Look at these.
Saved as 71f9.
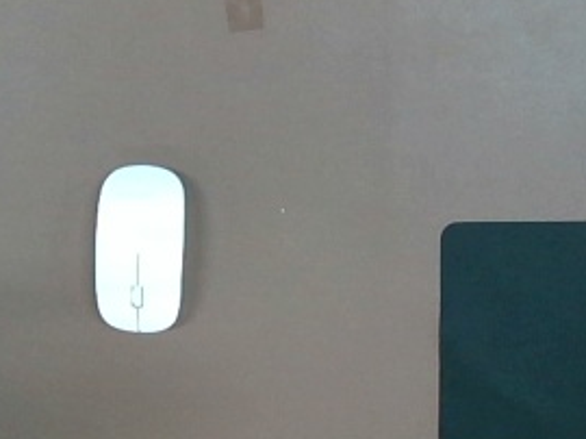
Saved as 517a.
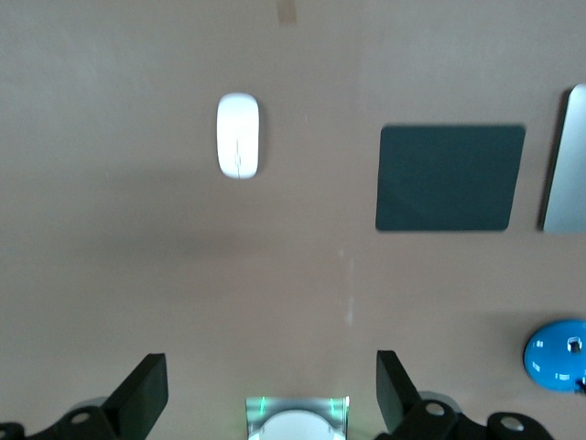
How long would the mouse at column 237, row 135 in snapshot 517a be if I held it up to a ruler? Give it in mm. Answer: Approximately 119 mm.
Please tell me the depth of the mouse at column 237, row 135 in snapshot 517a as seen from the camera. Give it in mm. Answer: I'd say 498 mm.
